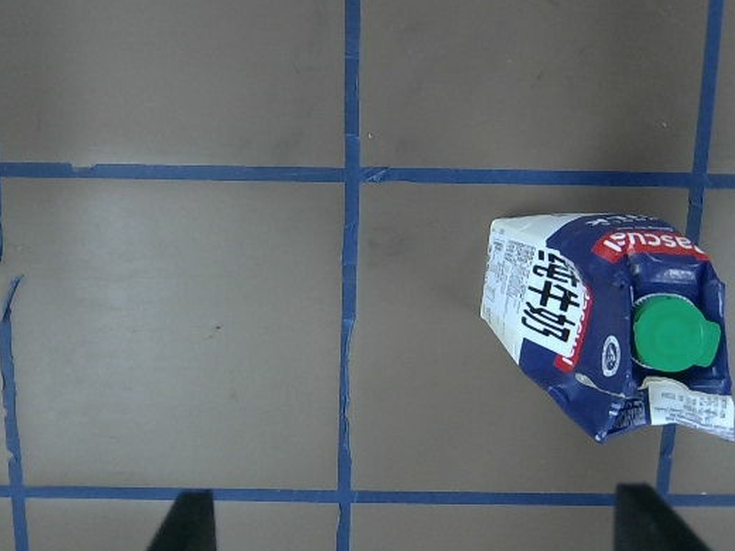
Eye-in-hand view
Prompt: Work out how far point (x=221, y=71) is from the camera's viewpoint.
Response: Around 428 mm

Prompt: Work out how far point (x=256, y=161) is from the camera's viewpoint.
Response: Around 440 mm

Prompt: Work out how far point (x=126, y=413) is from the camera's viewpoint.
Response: Around 475 mm

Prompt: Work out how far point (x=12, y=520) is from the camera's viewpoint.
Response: Around 492 mm

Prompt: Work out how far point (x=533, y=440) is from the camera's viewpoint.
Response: Around 483 mm

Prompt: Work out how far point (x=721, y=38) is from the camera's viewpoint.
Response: Around 427 mm

